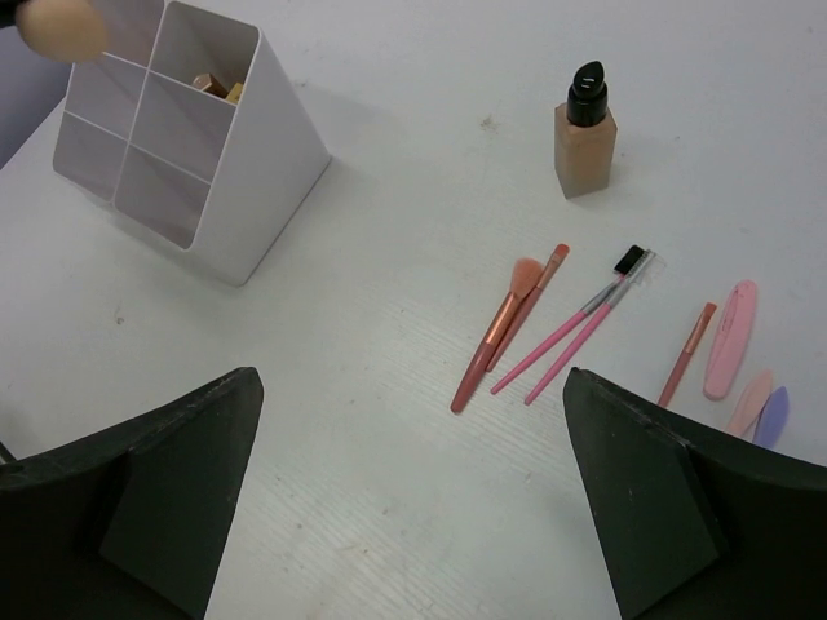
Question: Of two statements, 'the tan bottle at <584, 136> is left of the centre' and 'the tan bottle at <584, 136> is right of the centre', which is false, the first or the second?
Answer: the first

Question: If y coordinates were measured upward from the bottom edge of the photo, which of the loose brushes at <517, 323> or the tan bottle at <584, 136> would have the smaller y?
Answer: the loose brushes

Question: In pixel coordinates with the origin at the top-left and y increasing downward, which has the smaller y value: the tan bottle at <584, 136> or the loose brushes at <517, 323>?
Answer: the tan bottle

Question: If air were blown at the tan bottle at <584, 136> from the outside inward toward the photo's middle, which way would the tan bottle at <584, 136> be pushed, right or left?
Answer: left

